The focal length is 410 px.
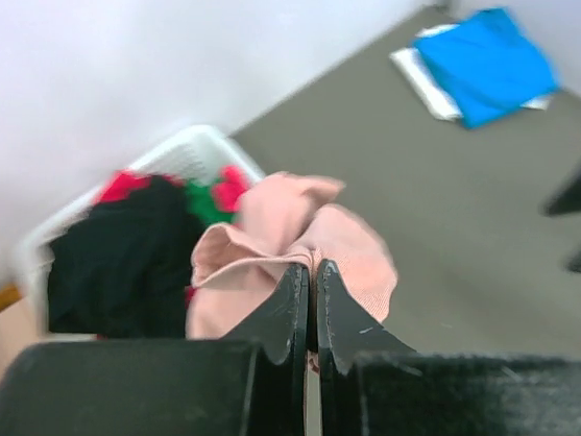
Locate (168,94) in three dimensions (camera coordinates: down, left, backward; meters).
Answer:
(-0.191, 0.188, -0.635)

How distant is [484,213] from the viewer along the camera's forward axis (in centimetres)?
65.8

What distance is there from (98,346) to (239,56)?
0.701 metres

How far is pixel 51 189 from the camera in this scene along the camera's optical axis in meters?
0.620

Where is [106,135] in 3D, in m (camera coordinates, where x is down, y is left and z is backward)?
(-0.124, 0.273, -0.618)

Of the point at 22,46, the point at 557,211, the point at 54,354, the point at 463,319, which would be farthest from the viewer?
the point at 463,319

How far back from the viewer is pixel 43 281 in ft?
1.588

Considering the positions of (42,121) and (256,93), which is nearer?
(42,121)

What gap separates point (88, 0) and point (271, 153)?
374mm

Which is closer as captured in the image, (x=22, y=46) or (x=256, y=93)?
(x=22, y=46)

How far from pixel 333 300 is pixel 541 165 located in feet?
2.407

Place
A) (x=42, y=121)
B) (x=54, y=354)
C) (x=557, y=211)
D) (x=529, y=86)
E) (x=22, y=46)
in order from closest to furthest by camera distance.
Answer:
(x=54, y=354)
(x=557, y=211)
(x=22, y=46)
(x=42, y=121)
(x=529, y=86)

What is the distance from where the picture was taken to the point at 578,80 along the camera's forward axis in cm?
76.5

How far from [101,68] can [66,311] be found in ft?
1.016

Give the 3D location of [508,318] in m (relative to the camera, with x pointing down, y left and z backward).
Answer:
(0.148, -0.320, -0.579)

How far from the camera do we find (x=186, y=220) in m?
0.534

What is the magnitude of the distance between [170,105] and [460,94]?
50.4cm

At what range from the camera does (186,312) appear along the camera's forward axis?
1.673ft

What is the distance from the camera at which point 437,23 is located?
2.859ft

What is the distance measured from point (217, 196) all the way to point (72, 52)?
25.6 centimetres

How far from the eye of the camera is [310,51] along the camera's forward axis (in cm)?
77.4

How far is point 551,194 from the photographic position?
66.0cm

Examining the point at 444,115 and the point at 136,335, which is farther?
the point at 444,115
